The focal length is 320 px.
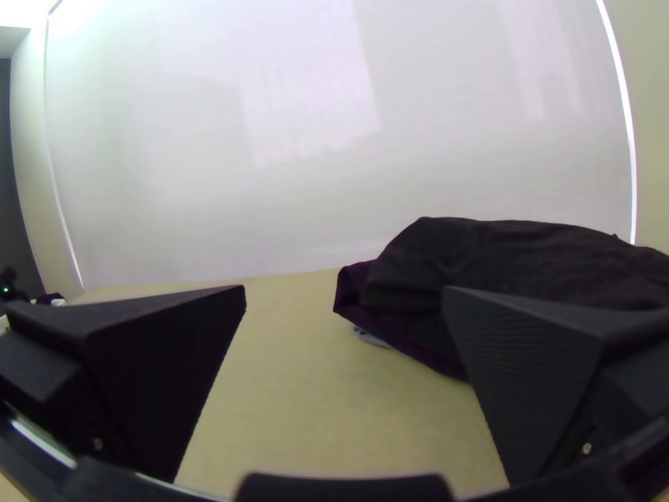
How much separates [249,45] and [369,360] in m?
0.683

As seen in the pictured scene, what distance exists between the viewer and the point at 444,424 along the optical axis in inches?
8.31

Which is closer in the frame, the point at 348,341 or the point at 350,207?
the point at 348,341

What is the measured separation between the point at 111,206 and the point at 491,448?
1088 mm

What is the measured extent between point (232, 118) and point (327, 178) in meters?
0.266

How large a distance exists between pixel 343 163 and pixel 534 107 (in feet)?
1.419

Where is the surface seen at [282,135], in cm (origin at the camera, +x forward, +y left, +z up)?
(65.5, 11.6, 24.9)

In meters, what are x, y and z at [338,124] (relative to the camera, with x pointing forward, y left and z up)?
(0.622, -0.008, 0.260)

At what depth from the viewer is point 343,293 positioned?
1.231 feet

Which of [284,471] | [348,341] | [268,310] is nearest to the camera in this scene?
[284,471]

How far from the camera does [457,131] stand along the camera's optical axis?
22.66 inches

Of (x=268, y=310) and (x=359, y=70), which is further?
(x=359, y=70)

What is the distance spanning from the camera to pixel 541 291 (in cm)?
18.9

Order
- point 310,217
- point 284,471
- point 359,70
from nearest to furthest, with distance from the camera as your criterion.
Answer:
point 284,471, point 359,70, point 310,217

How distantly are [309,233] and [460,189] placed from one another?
0.341 meters

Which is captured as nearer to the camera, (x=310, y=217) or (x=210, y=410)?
(x=210, y=410)

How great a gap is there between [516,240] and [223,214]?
66.2cm

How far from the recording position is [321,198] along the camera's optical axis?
68.2 cm

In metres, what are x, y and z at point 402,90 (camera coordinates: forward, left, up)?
(0.573, -0.137, 0.319)

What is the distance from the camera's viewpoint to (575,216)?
0.569 meters

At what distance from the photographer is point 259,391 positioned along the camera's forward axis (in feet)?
0.977

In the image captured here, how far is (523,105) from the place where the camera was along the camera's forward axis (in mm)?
524

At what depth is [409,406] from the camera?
24.1 cm
